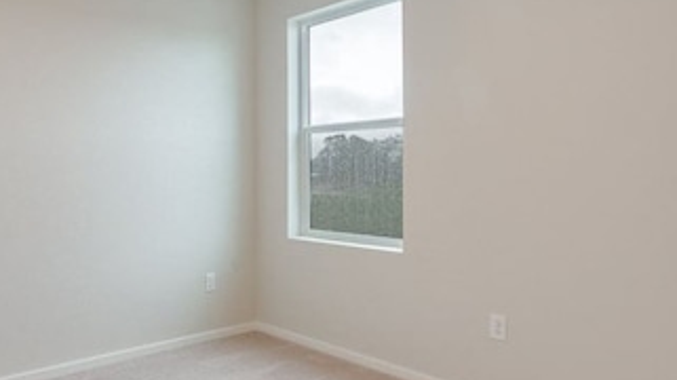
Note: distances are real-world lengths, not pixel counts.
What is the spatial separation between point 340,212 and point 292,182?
1.35 feet

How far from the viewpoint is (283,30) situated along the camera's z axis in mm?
3889

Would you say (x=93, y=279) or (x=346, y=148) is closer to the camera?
(x=93, y=279)

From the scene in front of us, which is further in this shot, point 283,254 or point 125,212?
point 283,254

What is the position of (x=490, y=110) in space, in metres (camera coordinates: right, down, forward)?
(0.70, -0.38, 2.96)

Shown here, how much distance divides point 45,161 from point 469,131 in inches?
87.8

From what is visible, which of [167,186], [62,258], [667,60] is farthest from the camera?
[167,186]

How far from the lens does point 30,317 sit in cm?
283

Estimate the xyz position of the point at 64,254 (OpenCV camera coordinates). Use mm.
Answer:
(-1545, 363, 2976)

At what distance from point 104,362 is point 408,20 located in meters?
2.59

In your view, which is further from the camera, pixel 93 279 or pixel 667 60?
pixel 93 279

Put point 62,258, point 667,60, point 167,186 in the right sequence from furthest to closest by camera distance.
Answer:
1. point 167,186
2. point 62,258
3. point 667,60

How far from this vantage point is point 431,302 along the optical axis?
316 cm

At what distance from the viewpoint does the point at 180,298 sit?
3576mm

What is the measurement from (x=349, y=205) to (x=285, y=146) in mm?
610

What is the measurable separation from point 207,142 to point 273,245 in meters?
0.86

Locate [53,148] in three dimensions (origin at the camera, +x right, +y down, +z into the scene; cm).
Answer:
(-158, -23, 292)

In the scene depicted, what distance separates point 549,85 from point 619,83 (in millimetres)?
269

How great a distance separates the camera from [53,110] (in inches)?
115

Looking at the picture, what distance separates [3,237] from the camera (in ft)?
8.91

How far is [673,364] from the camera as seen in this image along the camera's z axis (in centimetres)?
251

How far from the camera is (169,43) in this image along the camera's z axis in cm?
350

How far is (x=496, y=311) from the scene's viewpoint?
2.95 meters
